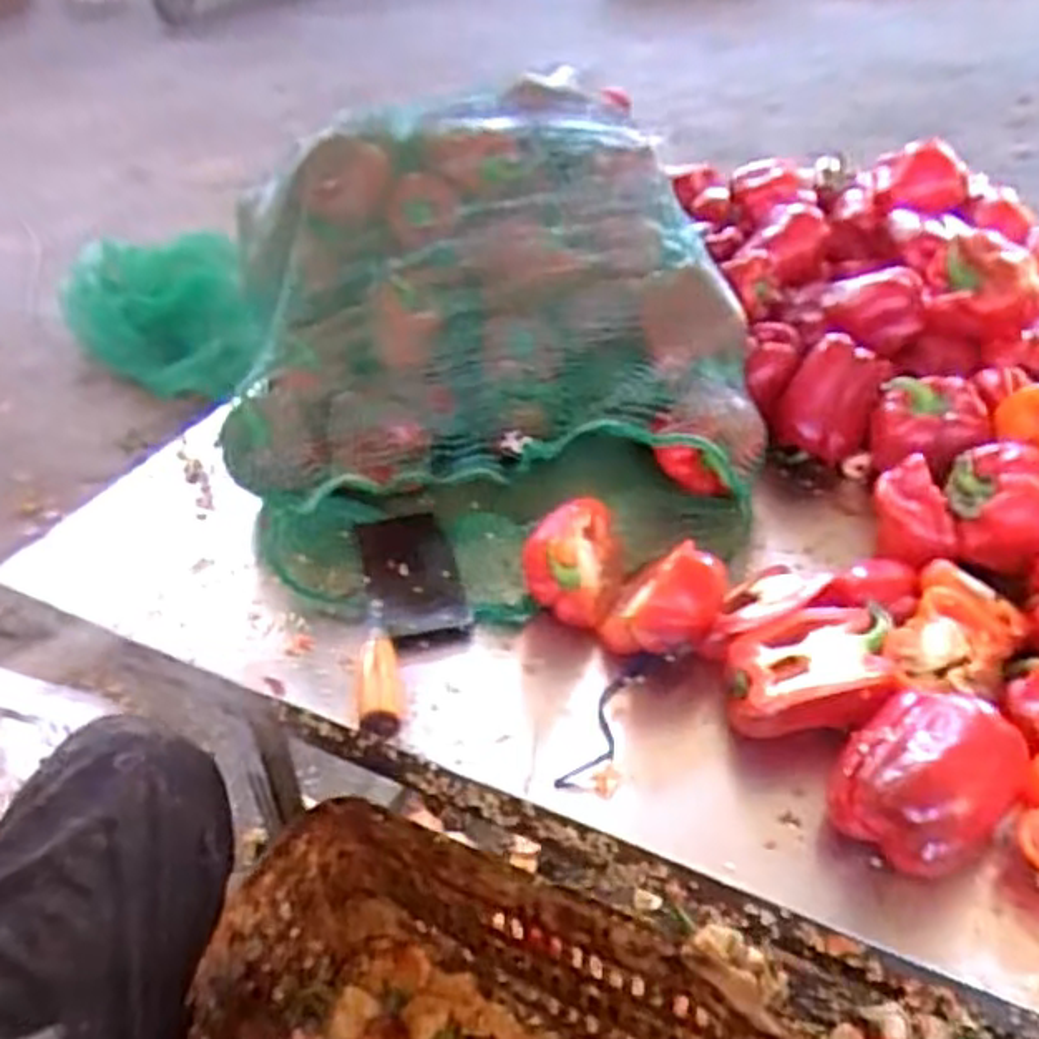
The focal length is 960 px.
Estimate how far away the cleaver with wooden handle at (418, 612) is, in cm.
77.6
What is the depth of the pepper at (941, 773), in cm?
59.7
